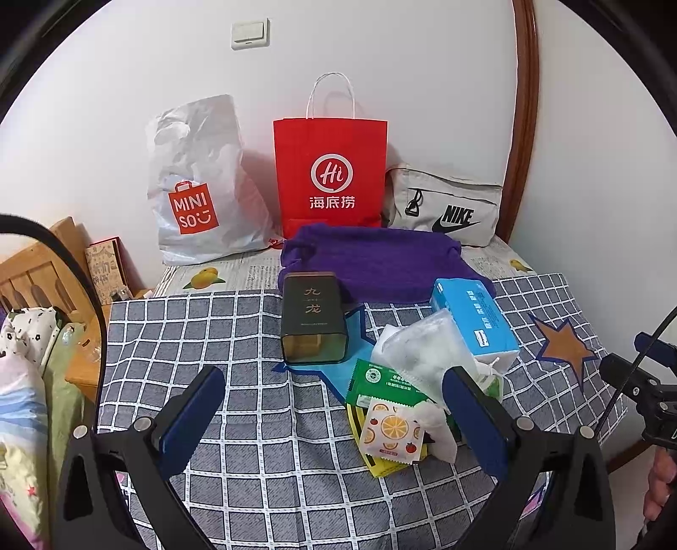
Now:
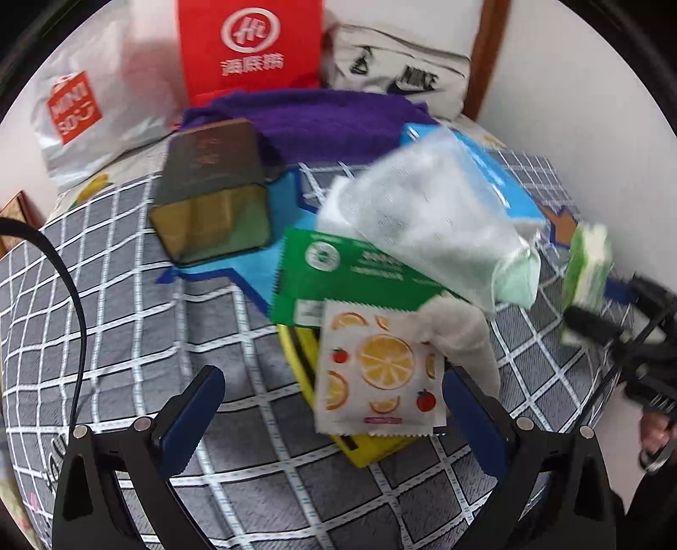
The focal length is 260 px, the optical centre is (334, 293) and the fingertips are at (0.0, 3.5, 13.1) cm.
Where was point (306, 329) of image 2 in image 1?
[360, 408]
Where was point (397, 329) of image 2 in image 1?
[402, 413]
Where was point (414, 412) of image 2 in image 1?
[404, 451]
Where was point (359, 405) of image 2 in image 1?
[378, 443]
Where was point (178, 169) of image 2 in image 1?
[292, 310]
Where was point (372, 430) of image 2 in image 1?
[383, 455]
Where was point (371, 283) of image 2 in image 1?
[394, 390]
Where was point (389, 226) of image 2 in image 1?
[407, 363]
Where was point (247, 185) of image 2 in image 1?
[336, 333]
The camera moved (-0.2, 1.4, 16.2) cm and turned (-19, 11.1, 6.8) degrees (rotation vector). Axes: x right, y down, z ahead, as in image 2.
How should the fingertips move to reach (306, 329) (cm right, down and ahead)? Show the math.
Match in image 1: (360, 408)
Lens distortion: too large to triangulate
Depth by eye: about 13.4 cm
Right of the camera = (x - centre x) * depth / focal length = (306 - 334) * 13.4 / 260 = -1.4 cm
Down from the camera = (y - centre y) * depth / focal length = (329 - 293) * 13.4 / 260 = 1.9 cm
From the fingertips = (right, down, depth) - fingertips = (-1.4, 1.9, 13.4) - (0.0, 3.5, 13.1) = (-1.4, -1.6, 0.3) cm
Would the fingertips close on that exact spot? maybe
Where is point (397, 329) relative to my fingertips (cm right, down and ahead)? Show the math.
Match in image 1: (402, 413)
Lens distortion: too large to triangulate
Depth by eye: about 13.1 cm
Right of the camera = (x - centre x) * depth / focal length = (397 - 334) * 13.1 / 260 = 3.2 cm
Down from the camera = (y - centre y) * depth / focal length = (329 - 293) * 13.1 / 260 = 1.8 cm
From the fingertips = (right, down, depth) - fingertips = (3.2, 1.8, 13.1) - (0.0, 3.5, 13.1) = (3.2, -1.7, 0.0) cm
Would the fingertips close on that exact spot? maybe
